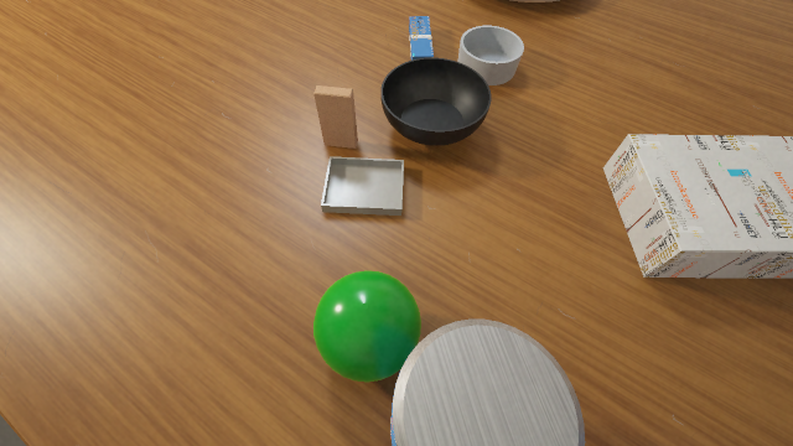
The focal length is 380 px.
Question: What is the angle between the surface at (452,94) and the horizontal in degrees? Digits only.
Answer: 44

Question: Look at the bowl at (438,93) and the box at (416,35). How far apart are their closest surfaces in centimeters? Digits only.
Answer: 4

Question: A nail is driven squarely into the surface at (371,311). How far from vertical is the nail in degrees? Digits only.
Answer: 8

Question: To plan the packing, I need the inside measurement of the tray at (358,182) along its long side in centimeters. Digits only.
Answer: 6

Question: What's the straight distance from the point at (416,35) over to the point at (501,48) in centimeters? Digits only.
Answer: 10

